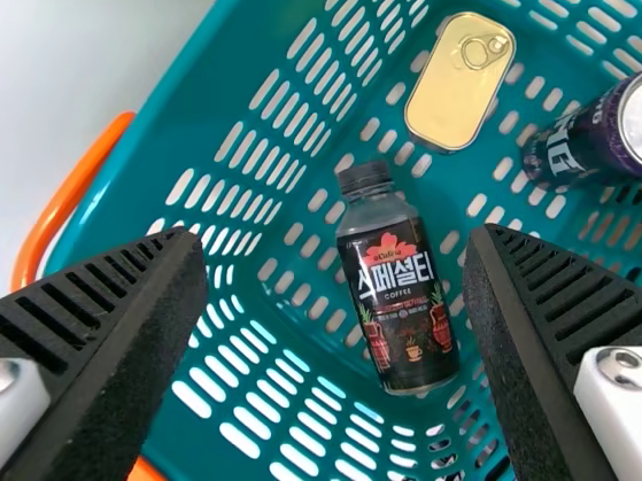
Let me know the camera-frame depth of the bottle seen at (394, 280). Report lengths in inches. 12.0 in
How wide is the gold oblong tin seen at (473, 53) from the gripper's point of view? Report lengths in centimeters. 5.6 cm
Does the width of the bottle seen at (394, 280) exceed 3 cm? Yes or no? Yes
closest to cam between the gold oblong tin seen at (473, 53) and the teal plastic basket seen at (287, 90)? The teal plastic basket
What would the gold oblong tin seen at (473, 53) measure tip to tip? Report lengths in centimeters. 10.3 cm
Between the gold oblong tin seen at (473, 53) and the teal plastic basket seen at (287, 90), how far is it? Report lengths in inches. 5.9 in
